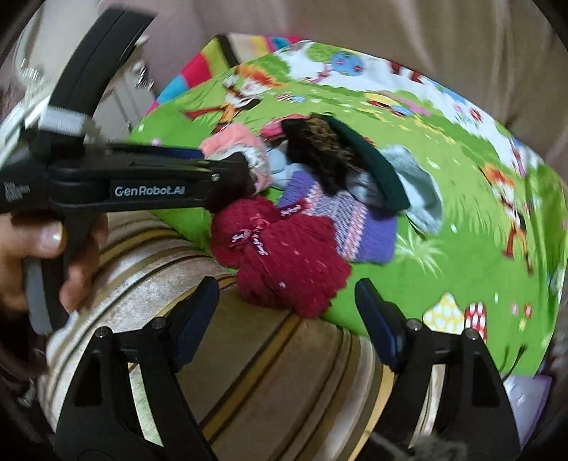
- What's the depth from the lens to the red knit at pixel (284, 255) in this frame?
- 6.3 inches
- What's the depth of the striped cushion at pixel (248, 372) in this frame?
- 4.2 inches
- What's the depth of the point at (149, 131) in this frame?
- 11.3 inches
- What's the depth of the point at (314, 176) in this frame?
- 9.1 inches
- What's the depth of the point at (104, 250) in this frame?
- 5.7 inches
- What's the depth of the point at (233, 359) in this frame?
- 4.4 inches
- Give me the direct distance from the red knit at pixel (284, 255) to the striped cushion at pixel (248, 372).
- 3.4 inches
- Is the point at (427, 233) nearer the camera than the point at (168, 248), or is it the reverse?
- the point at (168, 248)
